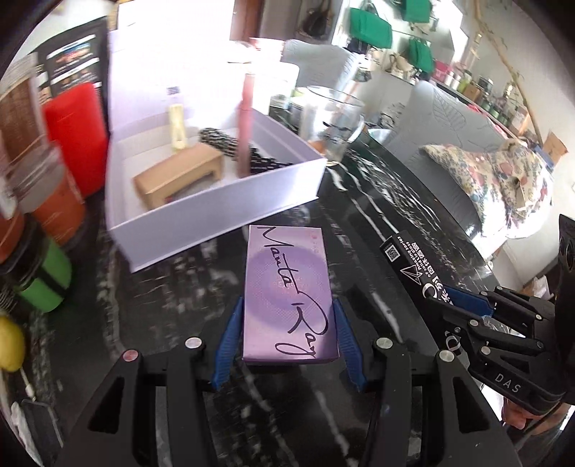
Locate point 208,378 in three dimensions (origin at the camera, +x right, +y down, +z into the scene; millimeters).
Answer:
(-27, 48, 64)

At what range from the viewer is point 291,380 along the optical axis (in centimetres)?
14.3

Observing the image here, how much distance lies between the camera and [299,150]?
0.835ft

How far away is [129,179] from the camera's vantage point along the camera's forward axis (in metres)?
0.238

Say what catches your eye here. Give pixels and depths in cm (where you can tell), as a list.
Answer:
- green-banded jar (43, 283)
- open white tray (216, 212): 18.8 cm
- tan box (179, 175): 19.8 cm
- black marble table (377, 208): 28.2 cm
- flat purple box (289, 291): 12.0 cm
- red canister (76, 133)

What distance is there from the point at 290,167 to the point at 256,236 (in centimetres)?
9.6

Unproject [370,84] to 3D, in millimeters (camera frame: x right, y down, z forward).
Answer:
(861, -1631, 1714)

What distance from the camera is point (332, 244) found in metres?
0.230

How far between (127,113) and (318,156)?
11.68 inches

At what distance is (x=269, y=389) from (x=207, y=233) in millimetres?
148

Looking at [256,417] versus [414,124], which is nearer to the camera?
[256,417]

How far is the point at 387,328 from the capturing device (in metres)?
0.180

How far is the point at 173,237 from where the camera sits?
17.7 centimetres

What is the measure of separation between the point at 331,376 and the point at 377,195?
0.254m

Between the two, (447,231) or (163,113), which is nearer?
(163,113)

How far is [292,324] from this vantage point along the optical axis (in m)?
0.109

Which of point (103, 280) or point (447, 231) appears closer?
point (103, 280)

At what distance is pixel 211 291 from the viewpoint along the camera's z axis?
17.7 cm
